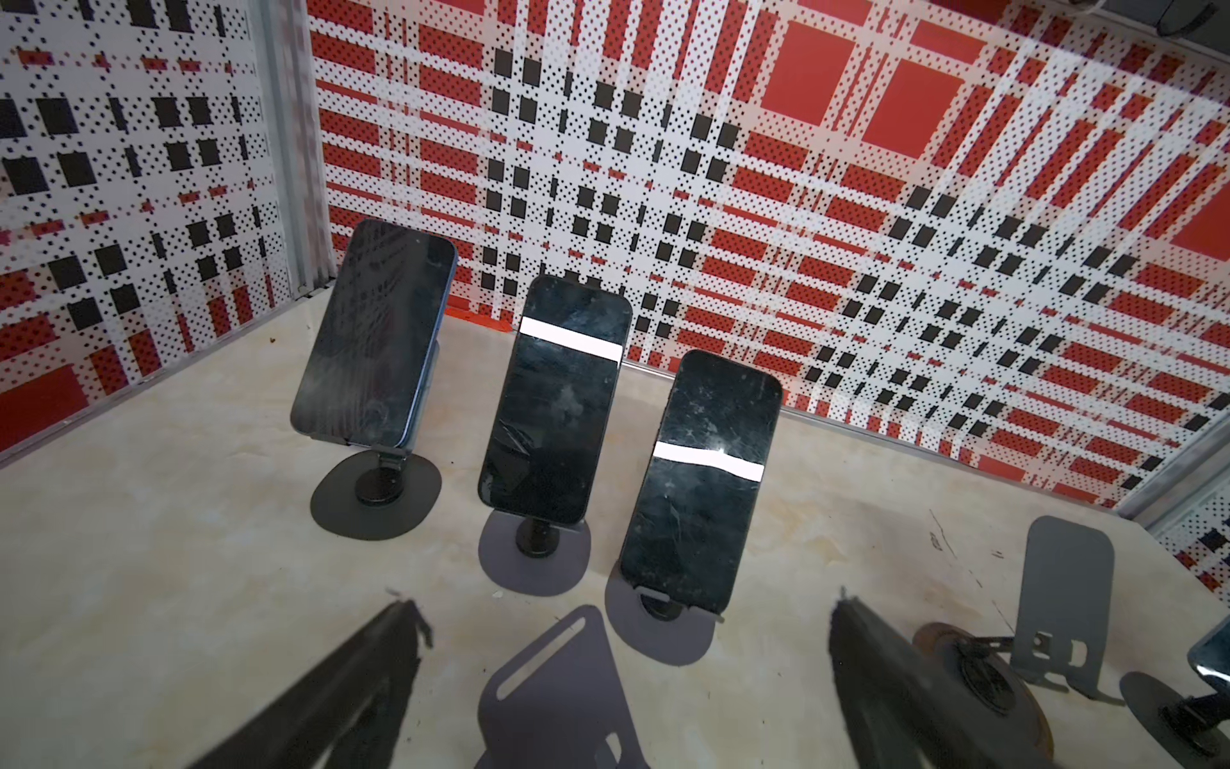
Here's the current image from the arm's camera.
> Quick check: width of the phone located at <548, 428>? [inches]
The phone located at <548, 428> is roughly 2.8 in across.
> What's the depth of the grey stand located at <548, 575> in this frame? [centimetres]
The estimated depth of the grey stand located at <548, 575> from the camera is 31.5 cm.
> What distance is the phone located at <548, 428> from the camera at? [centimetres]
In camera coordinates, the phone located at <548, 428> has a depth of 28.3 cm.
